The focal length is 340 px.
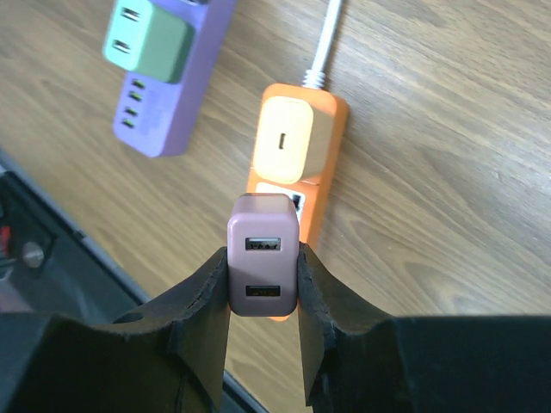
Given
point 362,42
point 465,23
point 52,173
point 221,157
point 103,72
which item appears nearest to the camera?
point 465,23

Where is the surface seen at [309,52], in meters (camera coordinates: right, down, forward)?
(0.022, -0.106, 0.230)

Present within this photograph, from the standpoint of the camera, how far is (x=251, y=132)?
0.848 feet

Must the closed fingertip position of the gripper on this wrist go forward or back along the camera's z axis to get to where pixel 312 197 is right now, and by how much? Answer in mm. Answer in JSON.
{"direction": "forward", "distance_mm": 67}

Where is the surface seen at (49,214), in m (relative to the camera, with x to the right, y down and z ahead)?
(-0.248, 0.006, 0.367)

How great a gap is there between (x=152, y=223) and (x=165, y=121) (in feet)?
0.347

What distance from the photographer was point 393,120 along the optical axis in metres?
0.217

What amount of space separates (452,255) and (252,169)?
0.141 metres

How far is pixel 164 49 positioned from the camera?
210 mm

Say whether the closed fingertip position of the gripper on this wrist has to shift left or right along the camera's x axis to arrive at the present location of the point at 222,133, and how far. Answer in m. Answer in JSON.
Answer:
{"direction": "left", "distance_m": 0.038}

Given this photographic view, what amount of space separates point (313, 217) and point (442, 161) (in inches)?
3.42

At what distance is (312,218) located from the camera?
0.720 ft

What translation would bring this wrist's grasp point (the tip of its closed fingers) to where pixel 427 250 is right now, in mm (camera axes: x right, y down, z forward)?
(104, 8, 73)

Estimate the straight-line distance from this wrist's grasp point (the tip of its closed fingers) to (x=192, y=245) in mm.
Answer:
166

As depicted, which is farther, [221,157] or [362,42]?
[221,157]

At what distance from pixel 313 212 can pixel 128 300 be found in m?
0.230

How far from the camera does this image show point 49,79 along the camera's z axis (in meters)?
0.337

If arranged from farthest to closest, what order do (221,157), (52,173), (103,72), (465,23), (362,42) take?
1. (52,173)
2. (103,72)
3. (221,157)
4. (362,42)
5. (465,23)

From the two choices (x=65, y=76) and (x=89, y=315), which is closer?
(x=65, y=76)

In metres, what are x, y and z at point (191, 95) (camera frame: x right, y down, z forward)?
(-0.064, -0.085, 0.254)

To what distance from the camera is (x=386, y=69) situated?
0.699 feet

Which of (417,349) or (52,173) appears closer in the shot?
(417,349)

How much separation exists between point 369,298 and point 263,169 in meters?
0.130

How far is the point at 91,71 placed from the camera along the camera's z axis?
1.026 ft

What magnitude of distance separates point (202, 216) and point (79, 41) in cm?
20.2

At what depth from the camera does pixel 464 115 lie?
0.658ft

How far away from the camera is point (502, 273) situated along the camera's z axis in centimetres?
20.7
